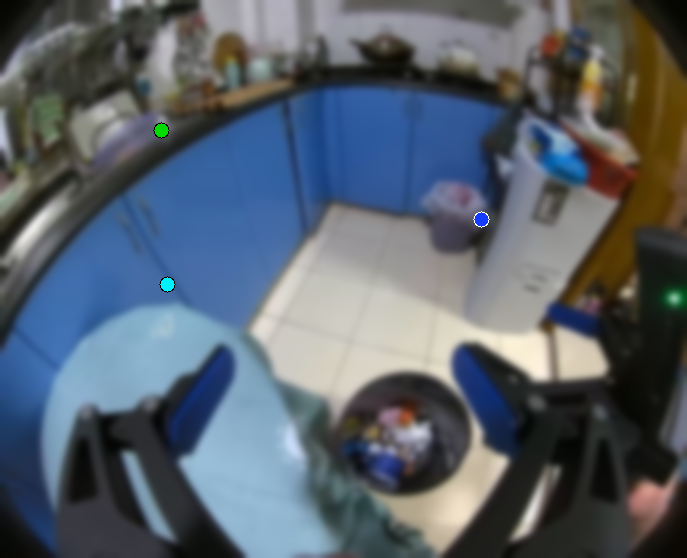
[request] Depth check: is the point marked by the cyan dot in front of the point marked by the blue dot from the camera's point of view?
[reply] Yes
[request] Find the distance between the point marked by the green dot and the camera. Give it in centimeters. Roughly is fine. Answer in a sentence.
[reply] The point marked by the green dot has a depth from the camera of 57 cm.
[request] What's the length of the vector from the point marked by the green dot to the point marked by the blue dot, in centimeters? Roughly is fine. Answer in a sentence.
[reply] Taking depth into account, the point marked by the green dot and the point marked by the blue dot are 133 cm apart.
